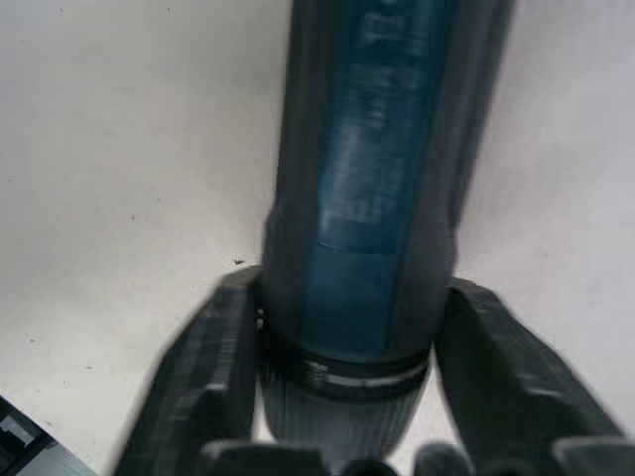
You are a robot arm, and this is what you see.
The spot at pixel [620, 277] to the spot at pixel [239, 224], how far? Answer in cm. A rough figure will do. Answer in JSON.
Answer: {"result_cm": 10}
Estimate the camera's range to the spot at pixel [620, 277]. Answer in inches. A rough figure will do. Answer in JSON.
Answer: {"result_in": 4}
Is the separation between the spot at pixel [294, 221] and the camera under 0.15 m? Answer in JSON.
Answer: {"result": true}
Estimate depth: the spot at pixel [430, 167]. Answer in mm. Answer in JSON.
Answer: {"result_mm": 61}
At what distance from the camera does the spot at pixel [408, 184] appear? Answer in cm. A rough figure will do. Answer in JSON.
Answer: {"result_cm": 6}
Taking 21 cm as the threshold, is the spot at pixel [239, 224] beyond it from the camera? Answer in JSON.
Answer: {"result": false}
